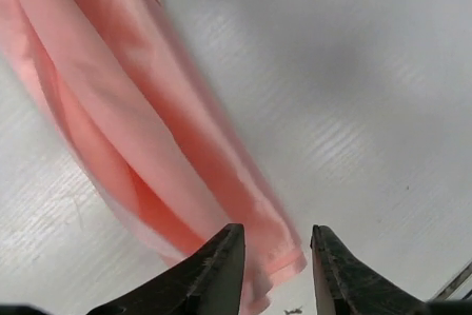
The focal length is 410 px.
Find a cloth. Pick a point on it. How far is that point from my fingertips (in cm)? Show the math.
Where the fingertips would meet: at (277, 232), depth ≈ 14.9 cm
Cloth: at (64, 1), depth ≈ 19.9 cm
Forward = object depth − fingertip depth = 19.9 − 14.9 = 5.0 cm
Right of the fingertips ≈ -10.6 cm
Down from the fingertips ≈ -10.7 cm
Straight-line distance = √(forward² + right² + down²) = √(5.0² + (-10.6)² + (-10.7)²) = 15.9 cm
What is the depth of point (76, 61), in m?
0.200
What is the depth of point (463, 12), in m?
0.269
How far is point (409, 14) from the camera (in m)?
0.261
